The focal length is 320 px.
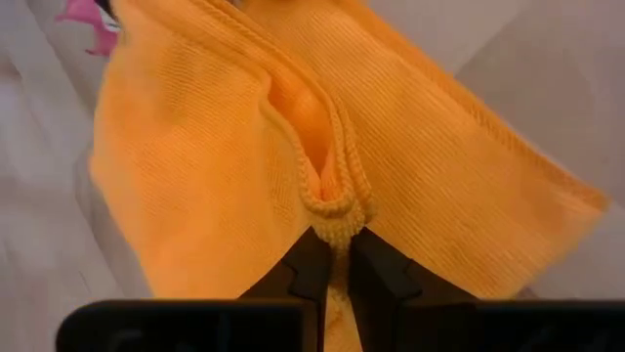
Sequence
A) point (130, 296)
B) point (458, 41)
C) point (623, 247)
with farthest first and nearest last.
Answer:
point (130, 296) → point (458, 41) → point (623, 247)

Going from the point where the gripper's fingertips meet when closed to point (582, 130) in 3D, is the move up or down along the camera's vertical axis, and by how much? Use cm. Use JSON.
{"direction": "up", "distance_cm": 3.7}

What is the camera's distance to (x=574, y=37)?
0.131m

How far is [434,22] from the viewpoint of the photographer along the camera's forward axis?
156mm

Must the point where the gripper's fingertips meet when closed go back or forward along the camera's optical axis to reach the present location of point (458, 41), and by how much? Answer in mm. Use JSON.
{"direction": "forward", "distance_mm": 40}

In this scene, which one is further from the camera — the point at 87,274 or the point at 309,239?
the point at 87,274

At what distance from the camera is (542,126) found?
0.425 ft

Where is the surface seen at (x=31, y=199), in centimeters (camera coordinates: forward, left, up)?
(26.4, 23.6, -1.9)

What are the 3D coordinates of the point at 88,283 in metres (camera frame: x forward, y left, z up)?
(0.222, 0.159, -0.075)

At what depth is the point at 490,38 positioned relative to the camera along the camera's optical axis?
144 mm

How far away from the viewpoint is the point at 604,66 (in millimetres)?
125

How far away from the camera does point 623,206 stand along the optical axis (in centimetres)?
11.6

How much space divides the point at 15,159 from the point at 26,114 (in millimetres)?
42

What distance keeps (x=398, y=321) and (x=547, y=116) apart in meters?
0.118

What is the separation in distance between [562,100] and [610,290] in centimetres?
7.4

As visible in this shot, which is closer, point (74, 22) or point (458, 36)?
point (458, 36)

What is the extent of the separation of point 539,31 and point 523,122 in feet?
0.136

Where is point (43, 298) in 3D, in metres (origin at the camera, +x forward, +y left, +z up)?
(0.239, 0.205, -0.092)

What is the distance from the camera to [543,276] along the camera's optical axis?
122 millimetres

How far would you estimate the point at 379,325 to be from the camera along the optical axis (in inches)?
2.89

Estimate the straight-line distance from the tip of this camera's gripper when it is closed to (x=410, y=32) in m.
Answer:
0.112

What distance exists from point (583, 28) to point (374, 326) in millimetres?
148

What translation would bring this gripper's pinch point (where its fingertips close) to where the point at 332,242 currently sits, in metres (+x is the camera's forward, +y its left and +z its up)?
(-0.018, 0.004, 0.000)

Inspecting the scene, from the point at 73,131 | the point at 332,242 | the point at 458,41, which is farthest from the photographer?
the point at 73,131

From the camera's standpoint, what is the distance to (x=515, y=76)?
5.39 inches

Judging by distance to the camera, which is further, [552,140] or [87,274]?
[87,274]

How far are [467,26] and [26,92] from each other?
369 millimetres
